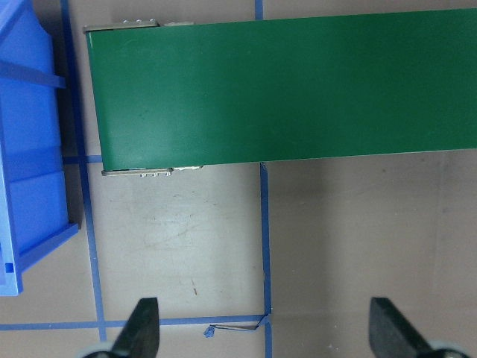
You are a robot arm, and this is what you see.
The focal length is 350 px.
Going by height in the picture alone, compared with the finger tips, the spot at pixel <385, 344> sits lower.
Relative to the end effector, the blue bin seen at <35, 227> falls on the left.
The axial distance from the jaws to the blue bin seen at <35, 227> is 225mm.
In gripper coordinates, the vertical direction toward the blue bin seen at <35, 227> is down.
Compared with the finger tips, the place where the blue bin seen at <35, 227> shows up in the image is higher.
